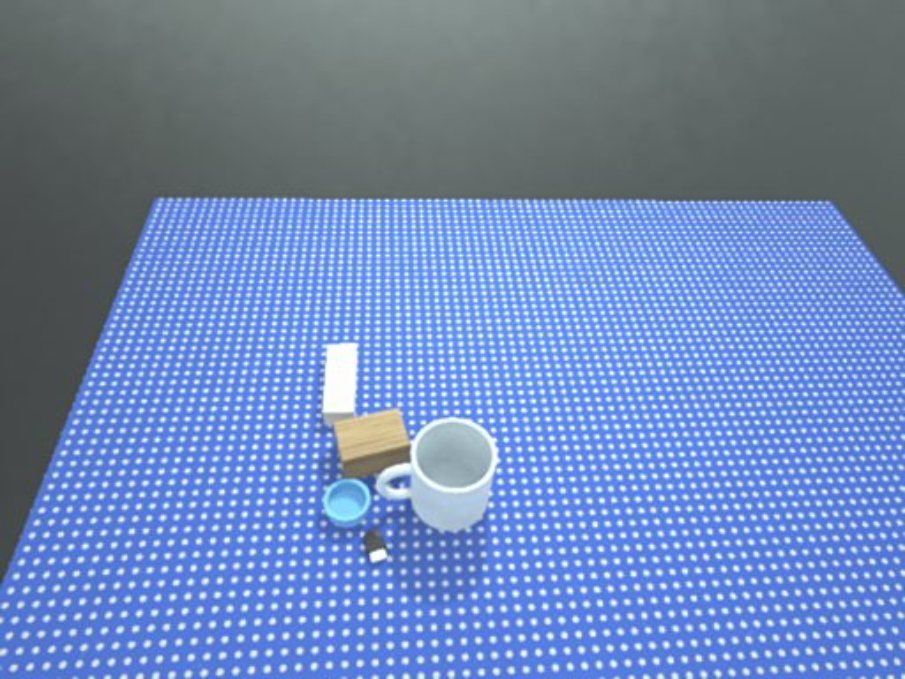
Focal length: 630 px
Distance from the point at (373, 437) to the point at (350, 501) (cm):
7 centimetres
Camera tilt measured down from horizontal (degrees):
48 deg
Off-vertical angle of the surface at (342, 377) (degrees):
90 deg
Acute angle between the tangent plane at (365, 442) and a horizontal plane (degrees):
0 deg
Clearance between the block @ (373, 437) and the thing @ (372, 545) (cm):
7 centimetres
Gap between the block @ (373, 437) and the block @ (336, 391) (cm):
2 centimetres
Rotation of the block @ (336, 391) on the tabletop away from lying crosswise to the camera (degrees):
86 deg
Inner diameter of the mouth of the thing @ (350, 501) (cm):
4 centimetres
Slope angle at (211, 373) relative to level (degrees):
0 deg
